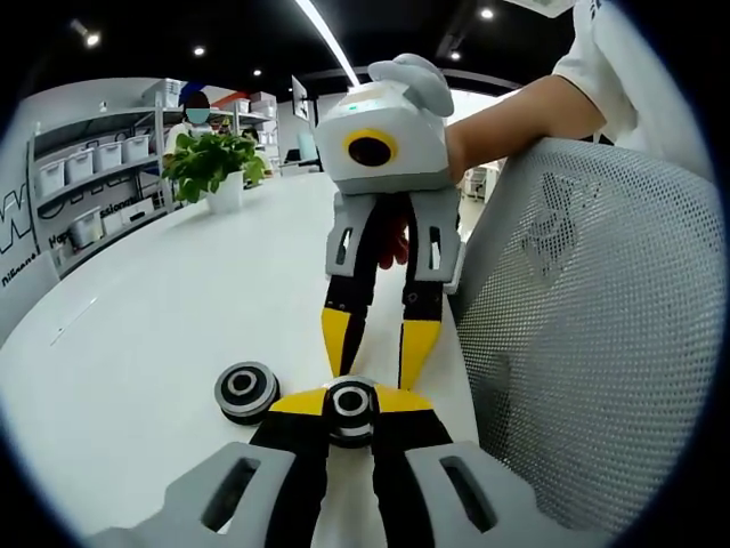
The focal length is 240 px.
**Guess how far pixel (351, 95) is from the lens. Reply in plain English.**
As far as I can tell, pixel (351, 95) is 11.1 cm from the camera.

**In three-dimensional space, how far apart are pixel (556, 333) and the wheel at pixel (350, 410)? Reply in plain English.**
The estimated distance from the wheel at pixel (350, 410) to pixel (556, 333) is 13.8 cm.

**What's the camera depth reading for the wheel at pixel (350, 410)? Reply in plain English.**
The estimated depth of the wheel at pixel (350, 410) from the camera is 12.0 cm.

**Not the pixel distance, the real one: how far is pixel (207, 265) from pixel (351, 95)? Reply in plain English.**
distance from pixel (207, 265) to pixel (351, 95) is roughly 33.5 cm

